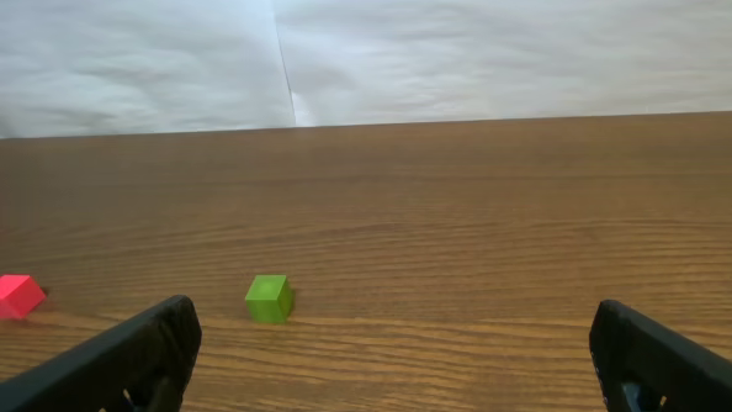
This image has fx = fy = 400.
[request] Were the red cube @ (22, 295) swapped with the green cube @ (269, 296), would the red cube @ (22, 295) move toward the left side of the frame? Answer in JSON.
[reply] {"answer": "no"}
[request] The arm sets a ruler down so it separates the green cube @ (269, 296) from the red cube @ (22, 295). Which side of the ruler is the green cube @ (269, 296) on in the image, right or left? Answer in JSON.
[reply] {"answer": "right"}
